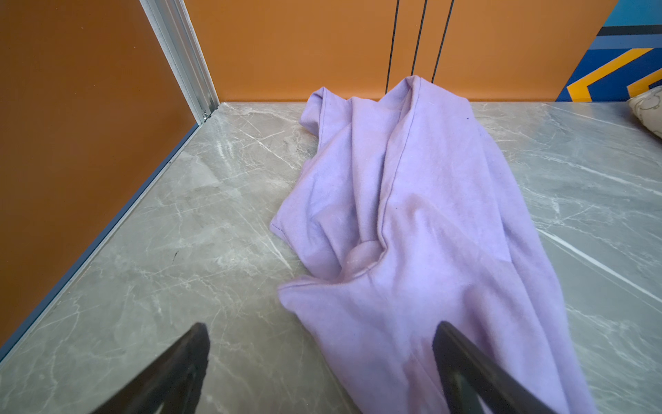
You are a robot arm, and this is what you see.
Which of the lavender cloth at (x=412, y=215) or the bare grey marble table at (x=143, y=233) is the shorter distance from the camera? the lavender cloth
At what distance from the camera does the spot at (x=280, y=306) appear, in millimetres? 177 millimetres
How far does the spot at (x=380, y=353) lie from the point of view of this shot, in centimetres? 12.2 centimetres
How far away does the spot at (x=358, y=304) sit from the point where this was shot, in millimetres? 131 millimetres
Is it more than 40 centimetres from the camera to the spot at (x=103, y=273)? nope
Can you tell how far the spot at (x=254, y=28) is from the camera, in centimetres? 36.8 centimetres
